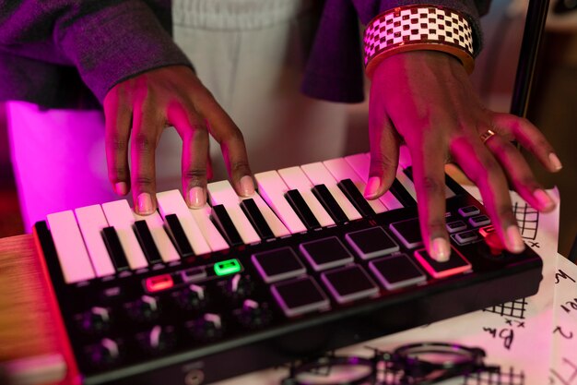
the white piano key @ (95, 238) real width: 2 centimetres.
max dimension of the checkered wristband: 8 centimetres.
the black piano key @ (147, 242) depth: 63 centimetres.
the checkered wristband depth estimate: 72 centimetres.
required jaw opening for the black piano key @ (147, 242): 1 centimetre.
